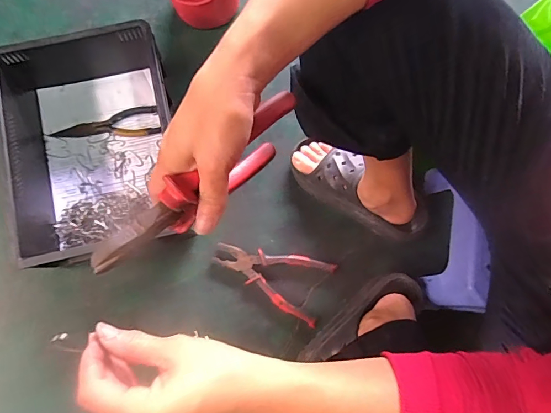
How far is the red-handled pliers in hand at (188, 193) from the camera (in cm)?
30.1
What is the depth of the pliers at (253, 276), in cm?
66.3
